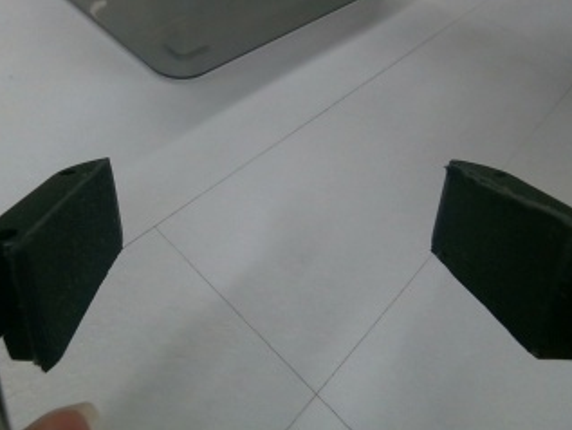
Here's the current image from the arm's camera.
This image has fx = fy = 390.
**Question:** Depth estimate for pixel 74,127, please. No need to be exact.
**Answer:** ~19cm

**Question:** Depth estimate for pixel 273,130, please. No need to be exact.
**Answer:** ~21cm

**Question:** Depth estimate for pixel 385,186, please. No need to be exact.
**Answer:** ~20cm

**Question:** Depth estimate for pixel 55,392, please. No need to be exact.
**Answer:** ~12cm

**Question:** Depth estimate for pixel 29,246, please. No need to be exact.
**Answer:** ~7cm

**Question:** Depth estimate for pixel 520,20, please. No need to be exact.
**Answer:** ~33cm

